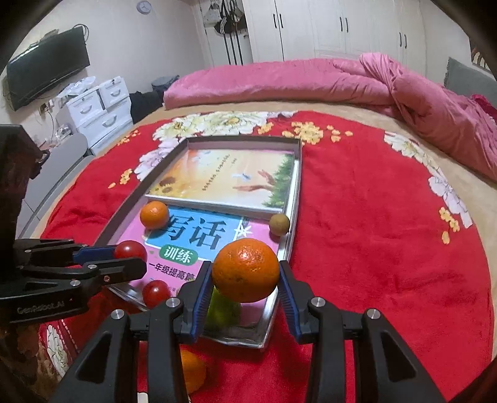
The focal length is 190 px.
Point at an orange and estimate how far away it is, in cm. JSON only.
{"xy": [245, 267], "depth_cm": 9.8}
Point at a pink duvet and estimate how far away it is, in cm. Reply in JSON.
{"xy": [351, 80], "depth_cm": 45.3}
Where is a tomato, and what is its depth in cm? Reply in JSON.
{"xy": [156, 291], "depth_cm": 14.8}
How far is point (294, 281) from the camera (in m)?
0.095
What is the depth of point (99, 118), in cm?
94.8
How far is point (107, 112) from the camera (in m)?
0.994
